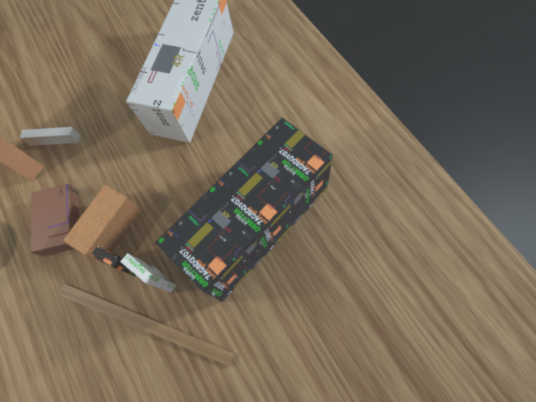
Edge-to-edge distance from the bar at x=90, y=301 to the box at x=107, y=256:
0.035 m
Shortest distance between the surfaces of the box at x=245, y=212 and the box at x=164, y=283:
0.022 m
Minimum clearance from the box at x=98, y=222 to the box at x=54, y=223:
0.004 m
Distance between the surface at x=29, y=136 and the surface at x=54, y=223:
0.131 m
